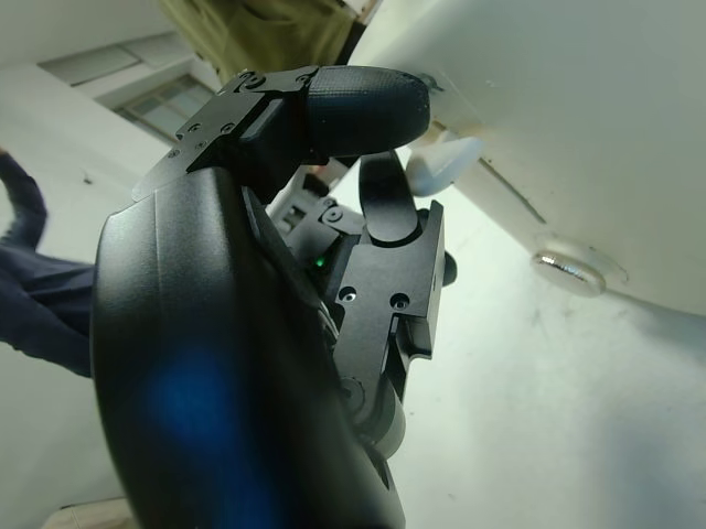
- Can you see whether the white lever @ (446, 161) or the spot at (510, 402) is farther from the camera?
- the spot at (510, 402)
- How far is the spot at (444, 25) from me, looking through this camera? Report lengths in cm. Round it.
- roughly 8 centimetres
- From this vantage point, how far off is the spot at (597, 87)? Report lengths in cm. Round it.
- roughly 7 centimetres
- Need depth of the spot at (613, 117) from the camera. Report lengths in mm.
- roughly 76 millimetres
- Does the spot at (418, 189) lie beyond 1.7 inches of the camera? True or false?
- true
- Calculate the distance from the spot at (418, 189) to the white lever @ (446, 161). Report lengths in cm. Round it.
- roughly 2 centimetres
